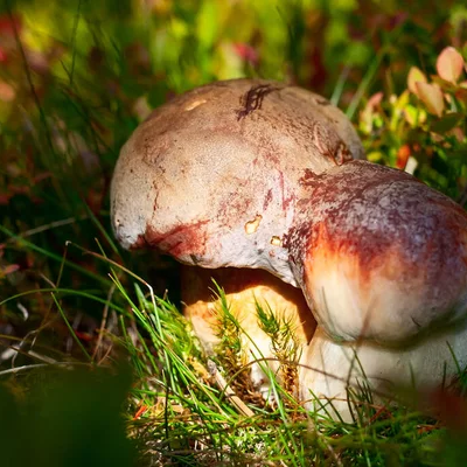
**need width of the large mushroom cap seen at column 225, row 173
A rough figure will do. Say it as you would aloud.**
eleven centimetres

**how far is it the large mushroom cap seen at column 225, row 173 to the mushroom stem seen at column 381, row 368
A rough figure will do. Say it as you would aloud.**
ten centimetres

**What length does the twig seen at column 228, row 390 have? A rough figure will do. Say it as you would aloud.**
three centimetres

